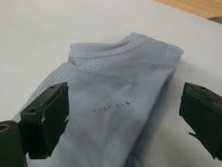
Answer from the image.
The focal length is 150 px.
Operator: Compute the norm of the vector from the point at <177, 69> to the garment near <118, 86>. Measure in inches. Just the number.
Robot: 3.0
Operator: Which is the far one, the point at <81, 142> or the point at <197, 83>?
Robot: point at <197, 83>
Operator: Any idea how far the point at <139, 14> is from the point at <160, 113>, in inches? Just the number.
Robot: 6.0
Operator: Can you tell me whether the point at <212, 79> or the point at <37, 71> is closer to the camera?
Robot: point at <212, 79>
